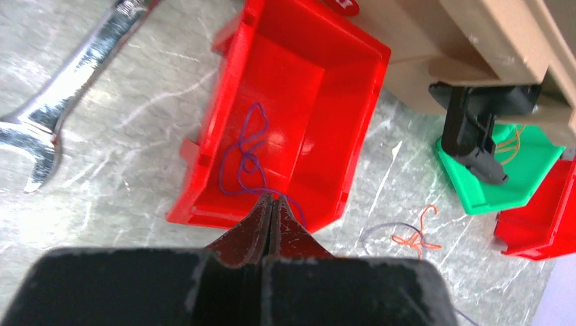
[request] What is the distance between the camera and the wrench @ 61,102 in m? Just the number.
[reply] 0.200
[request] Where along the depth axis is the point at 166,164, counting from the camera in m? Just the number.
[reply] 0.241
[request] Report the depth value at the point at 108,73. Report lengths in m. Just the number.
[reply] 0.212
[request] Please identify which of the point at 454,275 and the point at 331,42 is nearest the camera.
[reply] point at 331,42
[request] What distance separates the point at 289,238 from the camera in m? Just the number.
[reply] 0.088
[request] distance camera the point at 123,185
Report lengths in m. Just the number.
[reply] 0.229
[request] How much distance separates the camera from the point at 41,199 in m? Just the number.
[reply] 0.206
